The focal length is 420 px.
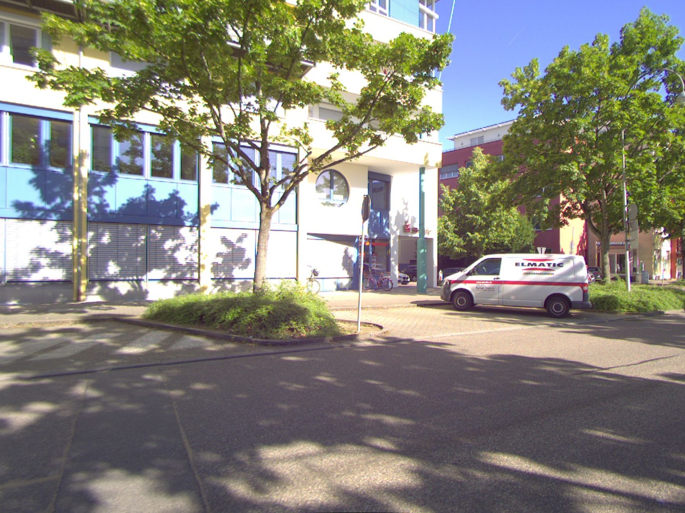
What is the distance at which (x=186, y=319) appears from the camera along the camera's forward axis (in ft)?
32.6

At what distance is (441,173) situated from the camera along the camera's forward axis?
53.1 meters

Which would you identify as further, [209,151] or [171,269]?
[171,269]

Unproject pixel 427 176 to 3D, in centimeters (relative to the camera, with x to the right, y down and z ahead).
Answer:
(541, -492, 2670)

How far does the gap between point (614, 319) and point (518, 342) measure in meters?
5.86

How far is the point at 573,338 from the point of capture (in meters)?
8.83

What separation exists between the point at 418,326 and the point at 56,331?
26.1 ft

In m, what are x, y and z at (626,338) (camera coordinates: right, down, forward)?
(6.05, 1.68, 8.73)

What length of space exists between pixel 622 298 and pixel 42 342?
54.6 ft

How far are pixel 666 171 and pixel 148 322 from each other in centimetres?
1965

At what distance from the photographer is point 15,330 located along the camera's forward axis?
910 cm

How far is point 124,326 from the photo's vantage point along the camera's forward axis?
9865mm

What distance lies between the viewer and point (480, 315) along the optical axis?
12520 mm

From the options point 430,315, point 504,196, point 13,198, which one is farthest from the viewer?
point 504,196

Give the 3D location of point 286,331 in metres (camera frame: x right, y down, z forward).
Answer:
(-1.16, 1.51, 8.87)

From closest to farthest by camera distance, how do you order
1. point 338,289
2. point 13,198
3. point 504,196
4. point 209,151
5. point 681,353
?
point 681,353
point 209,151
point 13,198
point 504,196
point 338,289

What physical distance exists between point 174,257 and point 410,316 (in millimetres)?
9349

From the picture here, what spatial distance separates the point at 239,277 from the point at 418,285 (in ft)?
30.8

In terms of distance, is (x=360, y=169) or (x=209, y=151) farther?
(x=360, y=169)

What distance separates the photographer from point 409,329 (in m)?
9.77

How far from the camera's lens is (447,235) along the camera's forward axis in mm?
28979

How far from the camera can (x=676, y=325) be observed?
34.8 feet
